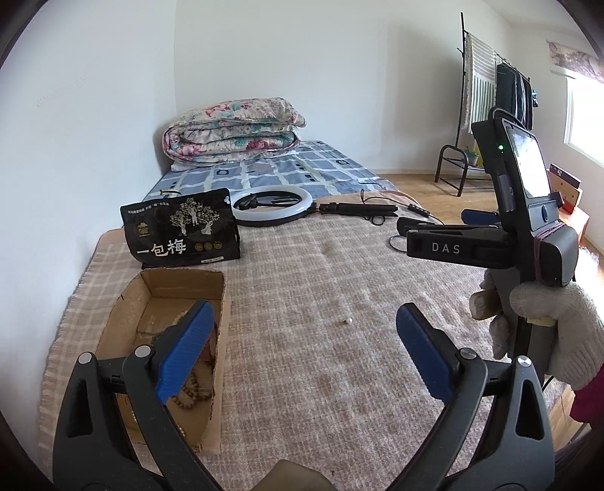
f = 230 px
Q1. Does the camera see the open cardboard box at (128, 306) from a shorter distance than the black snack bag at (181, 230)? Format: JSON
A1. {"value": true}

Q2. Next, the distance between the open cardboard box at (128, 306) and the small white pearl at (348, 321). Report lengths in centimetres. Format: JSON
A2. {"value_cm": 34.7}

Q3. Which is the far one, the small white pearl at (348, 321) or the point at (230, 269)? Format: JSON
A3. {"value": "point at (230, 269)"}

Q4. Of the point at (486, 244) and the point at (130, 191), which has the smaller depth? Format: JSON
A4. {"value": "point at (486, 244)"}

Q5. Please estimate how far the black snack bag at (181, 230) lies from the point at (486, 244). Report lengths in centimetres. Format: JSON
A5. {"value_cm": 45.4}

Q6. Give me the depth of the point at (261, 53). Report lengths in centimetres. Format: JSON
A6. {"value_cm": 120.2}

